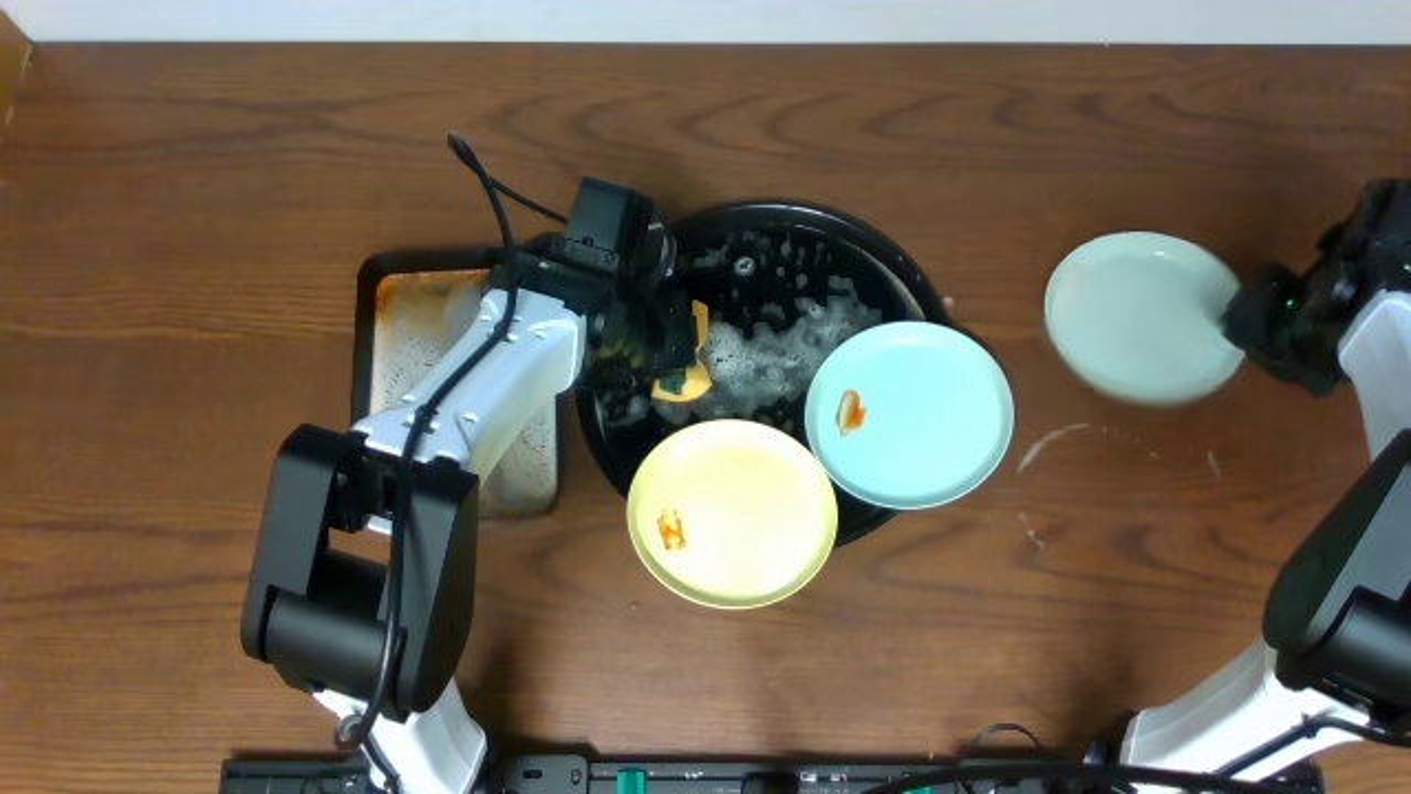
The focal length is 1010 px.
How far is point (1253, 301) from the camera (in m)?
0.808
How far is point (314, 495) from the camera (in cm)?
46.8
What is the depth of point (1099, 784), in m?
0.697
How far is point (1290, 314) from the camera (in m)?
0.749
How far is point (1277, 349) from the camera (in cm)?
78.4
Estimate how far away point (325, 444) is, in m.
0.478
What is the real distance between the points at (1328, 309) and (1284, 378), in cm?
19.1
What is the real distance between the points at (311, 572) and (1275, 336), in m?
0.707
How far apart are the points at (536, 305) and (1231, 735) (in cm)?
47.9
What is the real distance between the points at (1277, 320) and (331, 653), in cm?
70.6
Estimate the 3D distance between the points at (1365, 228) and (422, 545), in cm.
66.6
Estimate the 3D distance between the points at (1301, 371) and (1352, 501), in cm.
35.4
